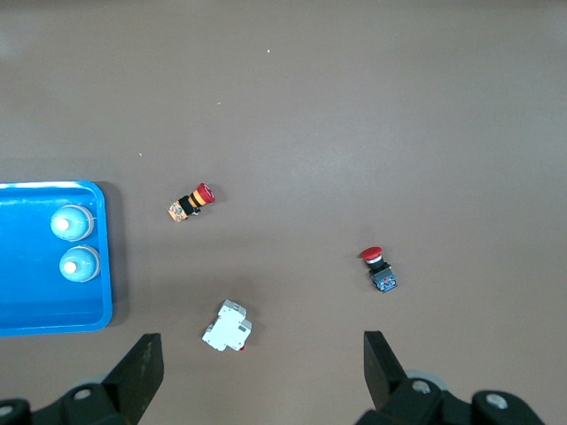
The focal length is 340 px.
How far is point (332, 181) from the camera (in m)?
0.627
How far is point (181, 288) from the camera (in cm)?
62.7
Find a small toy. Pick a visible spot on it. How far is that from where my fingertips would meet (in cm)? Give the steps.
Where the fingertips would meet: at (262, 338), depth ≈ 16.4 cm
Small toy: at (381, 274), depth ≈ 61.4 cm
Forward = object depth - fingertip depth = 61.4 - 16.4 = 45.0 cm
Right of the fingertips ≈ 18.3 cm
Down from the fingertips ≈ 4.8 cm
Straight-line distance = √(forward² + right² + down²) = √(45.0² + 18.3² + 4.8²) = 48.8 cm
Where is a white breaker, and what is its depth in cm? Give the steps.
Location: (231, 329)
Opposite edges: (218, 350), (243, 308)
Span in pixels = √((243 - 218)² + (350 - 308)²) = 49 px
Actual span ≈ 8.4 cm
Distance = focal length × actual span / span in pixels = 340 × 8.4 / 49 = 58.3 cm
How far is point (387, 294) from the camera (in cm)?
64.4
